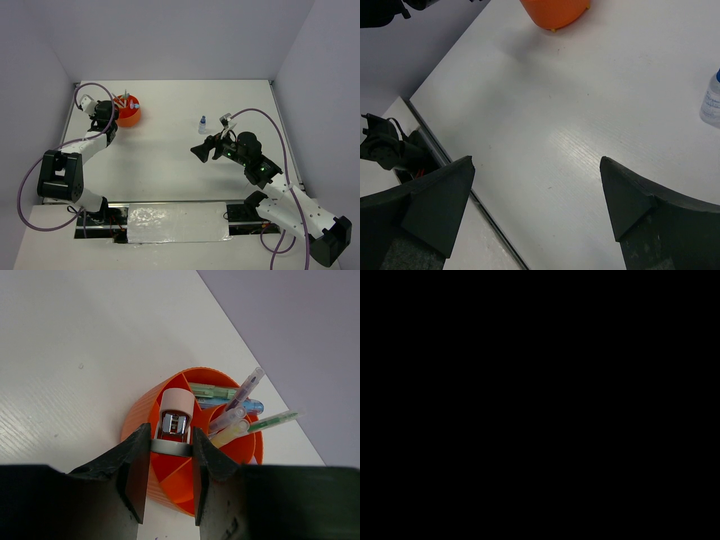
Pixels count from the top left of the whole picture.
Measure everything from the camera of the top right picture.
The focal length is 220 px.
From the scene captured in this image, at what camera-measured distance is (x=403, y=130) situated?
61.3 cm

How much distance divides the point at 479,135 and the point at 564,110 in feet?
0.660

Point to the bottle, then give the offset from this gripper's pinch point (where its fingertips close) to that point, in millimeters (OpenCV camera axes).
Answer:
[712, 101], offset (203, -57, 109)

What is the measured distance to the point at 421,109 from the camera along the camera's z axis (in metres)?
0.624

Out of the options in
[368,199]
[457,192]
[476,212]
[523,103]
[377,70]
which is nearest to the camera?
[368,199]

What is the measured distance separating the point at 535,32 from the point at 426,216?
52.3cm

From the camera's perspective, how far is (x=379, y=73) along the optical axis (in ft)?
2.064

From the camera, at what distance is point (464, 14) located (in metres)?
0.694

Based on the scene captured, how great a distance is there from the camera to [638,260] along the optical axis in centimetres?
8.9

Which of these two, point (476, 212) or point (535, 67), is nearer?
point (476, 212)

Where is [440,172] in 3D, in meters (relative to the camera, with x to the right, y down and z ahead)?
(-0.053, 0.020, 0.110)

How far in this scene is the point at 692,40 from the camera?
0.352 m

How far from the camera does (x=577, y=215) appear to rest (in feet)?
1.084

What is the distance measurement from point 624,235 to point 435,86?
0.668m

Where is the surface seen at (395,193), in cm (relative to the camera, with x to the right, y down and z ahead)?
(-5.7, 2.3, 8.4)

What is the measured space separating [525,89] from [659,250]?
1.407 feet

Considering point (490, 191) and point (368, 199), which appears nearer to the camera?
point (368, 199)

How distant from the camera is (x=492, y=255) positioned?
36.3 centimetres
